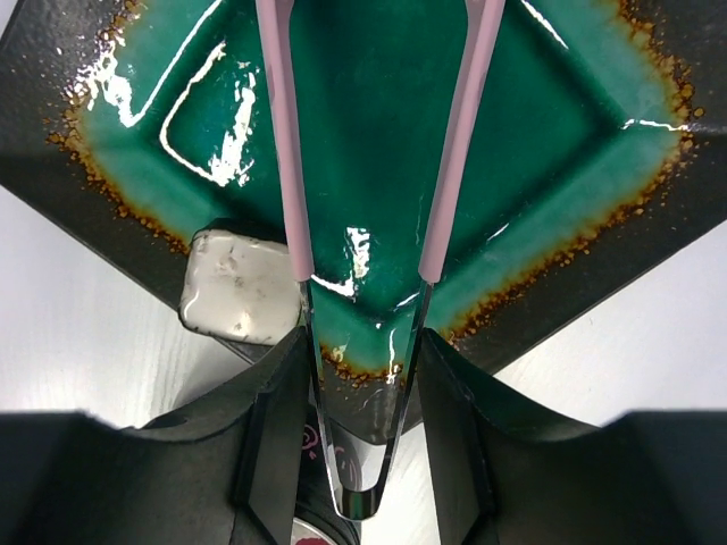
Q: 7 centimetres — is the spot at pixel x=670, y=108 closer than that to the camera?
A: No.
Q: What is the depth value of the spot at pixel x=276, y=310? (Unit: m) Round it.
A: 0.16 metres.
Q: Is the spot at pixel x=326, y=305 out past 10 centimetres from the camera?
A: Yes.
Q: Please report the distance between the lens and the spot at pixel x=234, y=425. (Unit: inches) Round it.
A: 3 inches.
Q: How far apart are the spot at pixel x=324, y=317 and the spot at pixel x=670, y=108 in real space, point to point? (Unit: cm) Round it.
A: 15 centimetres.
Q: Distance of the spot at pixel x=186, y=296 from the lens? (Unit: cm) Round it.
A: 15 centimetres.
